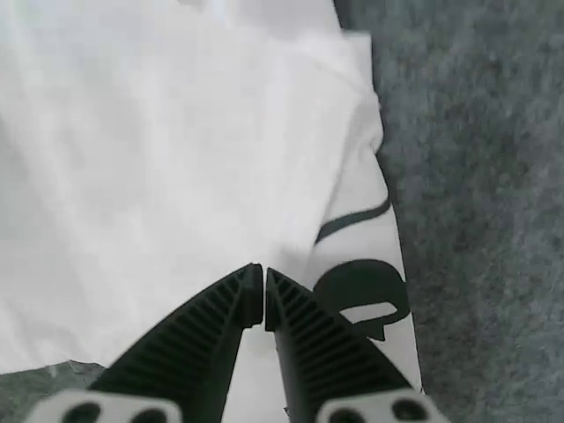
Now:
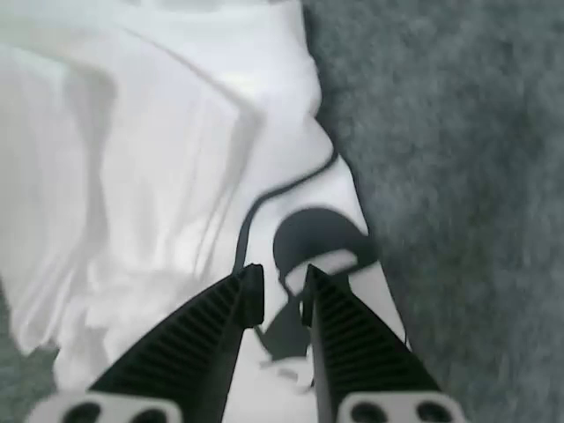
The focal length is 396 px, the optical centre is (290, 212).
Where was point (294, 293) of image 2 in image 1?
hidden
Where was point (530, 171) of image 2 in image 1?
[515, 197]
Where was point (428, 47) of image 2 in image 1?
[418, 63]
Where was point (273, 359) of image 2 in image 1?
hidden
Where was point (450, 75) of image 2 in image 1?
[439, 94]
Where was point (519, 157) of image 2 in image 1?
[505, 182]
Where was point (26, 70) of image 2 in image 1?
out of view
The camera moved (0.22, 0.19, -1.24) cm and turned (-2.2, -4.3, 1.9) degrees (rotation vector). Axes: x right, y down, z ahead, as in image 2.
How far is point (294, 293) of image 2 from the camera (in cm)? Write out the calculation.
Same point in image 1: hidden, so can't triangulate
Estimated depth ~ 17.1 cm
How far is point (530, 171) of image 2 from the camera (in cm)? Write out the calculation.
Same point in image 1: (515, 197)
Lens distortion: small
Without the rotation = (515, 197) rotated by (2.2, 4.3, -1.9) degrees = (556, 172)
Shift in x = 556 - 530 = 26 px
Pixels from centre = 556 - 290 = 266 px
Depth = (focal length * move right - pixels from centre * move ahead) / shift = (396 * 0.22 - 266 * (-1.24)) / 26 = (87.12 - (-329.84)) / 26 = 416.96 / 26 = 16.0 cm
